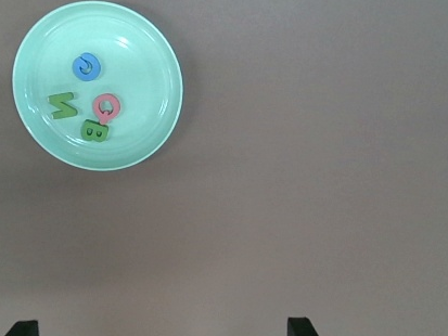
Does the mint green plate located at column 139, row 63 fit in 82 mm of space side to side? Return a boolean.
Answer:
False
